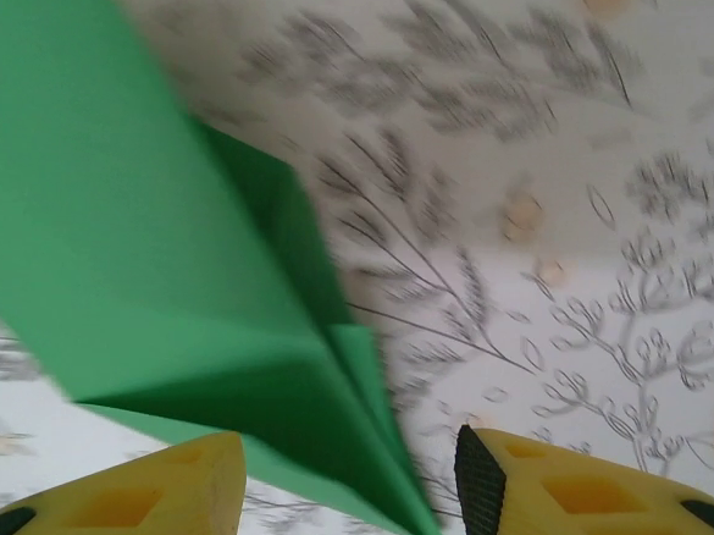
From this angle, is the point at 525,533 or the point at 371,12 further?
the point at 371,12

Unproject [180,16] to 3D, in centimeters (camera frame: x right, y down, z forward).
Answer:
(-4.9, -6.9, 13.0)

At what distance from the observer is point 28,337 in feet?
0.481

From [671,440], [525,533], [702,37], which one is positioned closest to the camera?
[525,533]

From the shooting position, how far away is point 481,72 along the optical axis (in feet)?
0.426

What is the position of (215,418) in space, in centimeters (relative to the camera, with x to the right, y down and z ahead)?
(-4.5, 4.7, 14.8)

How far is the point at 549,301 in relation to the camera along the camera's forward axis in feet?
0.469

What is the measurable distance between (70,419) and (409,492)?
11.7 centimetres

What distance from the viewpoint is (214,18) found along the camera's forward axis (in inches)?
5.10

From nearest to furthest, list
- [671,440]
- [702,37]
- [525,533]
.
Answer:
[525,533]
[702,37]
[671,440]

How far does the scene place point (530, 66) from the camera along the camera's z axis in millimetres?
129

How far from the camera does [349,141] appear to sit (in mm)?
135

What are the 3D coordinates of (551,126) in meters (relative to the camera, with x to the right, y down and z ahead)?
(0.054, -0.039, 0.132)

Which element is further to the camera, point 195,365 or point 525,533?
point 195,365

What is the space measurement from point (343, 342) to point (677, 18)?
0.125 metres

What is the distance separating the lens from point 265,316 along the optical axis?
0.134 meters

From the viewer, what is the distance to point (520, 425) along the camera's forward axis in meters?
0.152

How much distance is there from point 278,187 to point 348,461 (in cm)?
8.8

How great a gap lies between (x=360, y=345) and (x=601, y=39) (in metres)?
0.106

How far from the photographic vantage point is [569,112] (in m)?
0.131

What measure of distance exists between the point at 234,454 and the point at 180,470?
0.014m
